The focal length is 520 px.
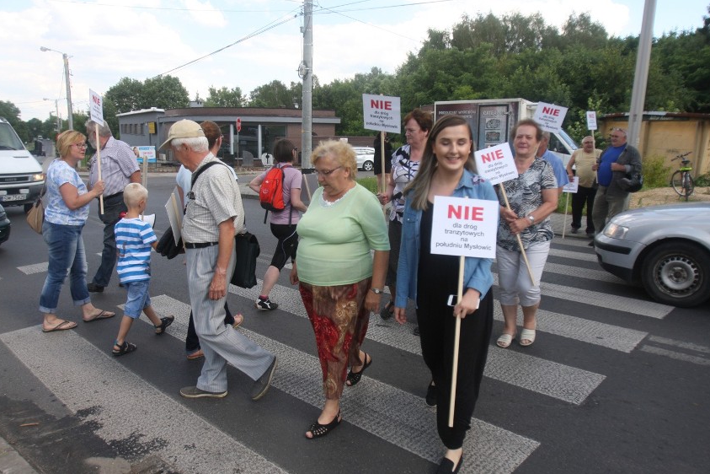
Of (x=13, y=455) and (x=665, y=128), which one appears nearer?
(x=13, y=455)

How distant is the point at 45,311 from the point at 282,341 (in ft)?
7.62

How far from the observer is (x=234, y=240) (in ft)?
11.7

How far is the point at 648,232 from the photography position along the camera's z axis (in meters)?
5.82

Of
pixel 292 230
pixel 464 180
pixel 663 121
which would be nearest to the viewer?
pixel 464 180

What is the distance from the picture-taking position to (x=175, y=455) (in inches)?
120

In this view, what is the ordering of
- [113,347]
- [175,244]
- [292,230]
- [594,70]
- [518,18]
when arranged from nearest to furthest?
[175,244], [113,347], [292,230], [594,70], [518,18]

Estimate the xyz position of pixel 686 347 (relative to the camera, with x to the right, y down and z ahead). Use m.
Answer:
(2.91, 0.96, 4.54)

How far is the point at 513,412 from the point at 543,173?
1.96 metres

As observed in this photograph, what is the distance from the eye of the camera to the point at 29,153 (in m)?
13.0

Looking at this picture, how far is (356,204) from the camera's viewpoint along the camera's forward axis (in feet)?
10.1

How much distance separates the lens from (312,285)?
3.13 metres

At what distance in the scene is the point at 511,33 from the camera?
52.0 meters

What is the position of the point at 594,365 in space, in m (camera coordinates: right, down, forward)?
(1.93, 1.04, 4.17)

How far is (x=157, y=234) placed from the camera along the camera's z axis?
10.0 m

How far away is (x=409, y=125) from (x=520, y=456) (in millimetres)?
2759

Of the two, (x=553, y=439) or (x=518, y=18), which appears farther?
(x=518, y=18)

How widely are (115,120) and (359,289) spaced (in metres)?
76.1

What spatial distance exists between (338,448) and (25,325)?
3.90 meters

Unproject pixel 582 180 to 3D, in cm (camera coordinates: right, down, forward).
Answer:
(417, -103, 947)

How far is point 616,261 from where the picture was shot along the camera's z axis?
609 cm

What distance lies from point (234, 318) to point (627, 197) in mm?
6655

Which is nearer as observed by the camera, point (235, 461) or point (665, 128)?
point (235, 461)
